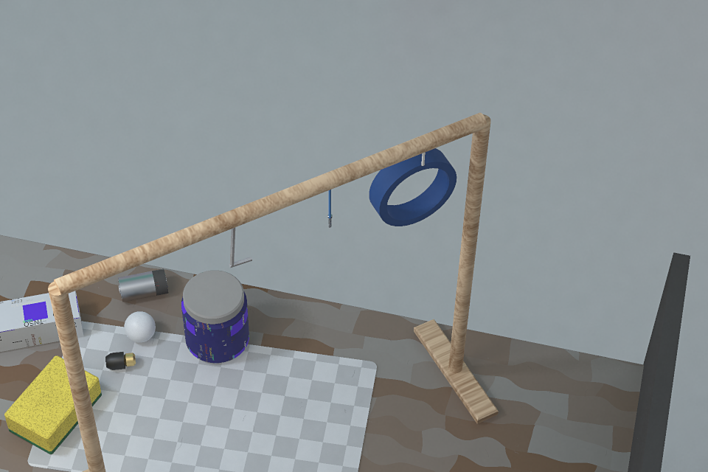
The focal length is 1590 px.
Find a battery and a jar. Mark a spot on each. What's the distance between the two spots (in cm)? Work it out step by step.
Battery: pixel (142, 285), depth ≈ 206.5 cm
Jar: pixel (215, 316), depth ≈ 194.7 cm
Difference across the image ≈ 11.1 cm
Depth difference = 206.5 − 194.7 = 11.8 cm
Total distance = √(difference across the image² + depth difference²) = √(11.1² + 11.8²) = 16.2 cm
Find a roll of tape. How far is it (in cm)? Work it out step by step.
Position in the image: (420, 203)
Edges: (373, 206), (455, 173)
Apparent size = √((455 − 373)² + (206 − 173)²) = 88 px
Actual size ≈ 9.7 cm
Depth = focal length × actual size / apparent size = 1590 × 9.7 / 88 = 175.3 cm
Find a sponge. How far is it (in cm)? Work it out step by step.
Position in the image: (48, 407)
Edges: (27, 387), (74, 428)
Apparent size = √((74 − 27)² + (428 − 387)²) = 62 px
Actual size ≈ 7.6 cm
Depth = focal length × actual size / apparent size = 1590 × 7.6 / 62 = 194.9 cm
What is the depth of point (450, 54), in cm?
360.4
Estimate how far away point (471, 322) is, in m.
3.130
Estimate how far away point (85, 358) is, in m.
2.025
